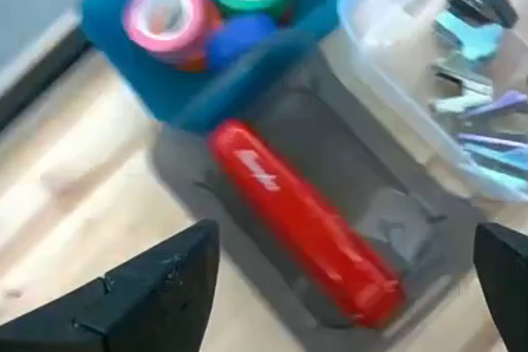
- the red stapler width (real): 4 cm.
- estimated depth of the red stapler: 29 cm.
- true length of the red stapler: 17 cm.
